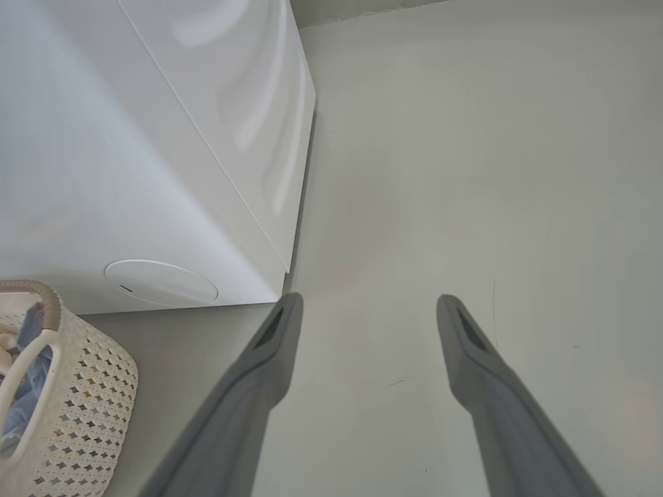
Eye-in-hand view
Could you estimate how much farther the round cap at (158, 281) is from the camera than the surface at (588, 434)? [meters] Leave out the unit. 0.107
Is it the surface at (594, 168) or the surface at (655, 36) that's farther from the camera? surface at (655, 36)
Estimate the camera's range to the surface at (418, 341). [meters] Leave out the unit. 0.323
Let me know the depth of the surface at (22, 331). [meters] Leave out the unit. 0.307
Which is more close to camera, the surface at (124, 163) or the surface at (140, 366)? surface at (124, 163)
How far apart are the surface at (140, 366) and the surface at (418, 341) in real space, point to point? [meters] Leave out the unit. 0.318
